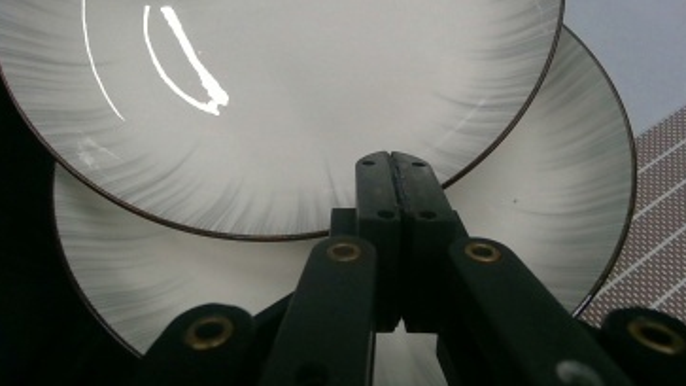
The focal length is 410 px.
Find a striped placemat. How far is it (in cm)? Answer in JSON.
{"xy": [683, 273], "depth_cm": 14.2}
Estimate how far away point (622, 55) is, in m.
0.200
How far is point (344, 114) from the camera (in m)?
0.160
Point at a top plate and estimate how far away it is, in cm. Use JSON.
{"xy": [208, 89], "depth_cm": 16.2}
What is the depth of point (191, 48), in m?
0.165
